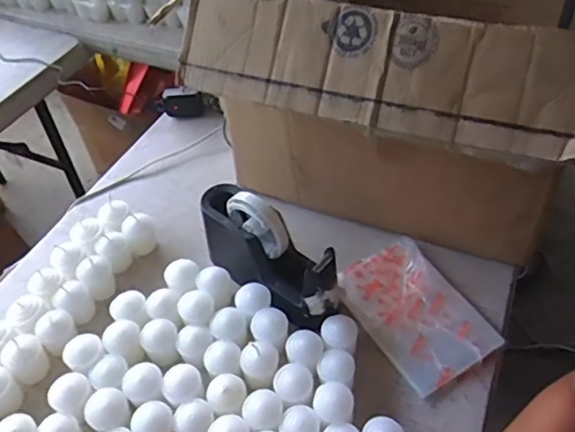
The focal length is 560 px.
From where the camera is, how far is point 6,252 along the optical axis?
1.251 metres

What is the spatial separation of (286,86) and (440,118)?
15.6cm

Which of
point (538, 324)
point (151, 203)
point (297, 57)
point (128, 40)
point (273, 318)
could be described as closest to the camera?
point (297, 57)

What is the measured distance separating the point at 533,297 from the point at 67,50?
4.066 feet

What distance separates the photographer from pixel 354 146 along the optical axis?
639 mm

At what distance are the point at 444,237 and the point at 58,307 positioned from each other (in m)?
0.463

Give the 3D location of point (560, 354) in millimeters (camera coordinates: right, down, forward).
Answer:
(695, 349, 1402)

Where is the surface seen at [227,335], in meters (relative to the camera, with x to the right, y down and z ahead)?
(-0.063, 0.129, 0.617)

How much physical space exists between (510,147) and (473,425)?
0.923ft

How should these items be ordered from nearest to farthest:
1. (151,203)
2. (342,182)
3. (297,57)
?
(297,57)
(342,182)
(151,203)

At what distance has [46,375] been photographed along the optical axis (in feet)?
2.074

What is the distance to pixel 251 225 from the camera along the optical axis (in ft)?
2.042

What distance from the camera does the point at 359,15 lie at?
1.706 feet

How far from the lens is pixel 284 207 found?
78.0 cm

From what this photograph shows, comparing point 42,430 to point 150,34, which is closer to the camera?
point 42,430

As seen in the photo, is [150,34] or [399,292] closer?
[399,292]

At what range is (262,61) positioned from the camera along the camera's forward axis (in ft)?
1.829

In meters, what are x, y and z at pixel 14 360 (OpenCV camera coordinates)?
(-0.280, 0.147, 0.598)

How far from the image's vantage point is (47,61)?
3.543ft

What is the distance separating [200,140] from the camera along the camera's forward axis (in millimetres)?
878

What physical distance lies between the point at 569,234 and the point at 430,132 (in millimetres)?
1452

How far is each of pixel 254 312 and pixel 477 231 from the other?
0.918ft
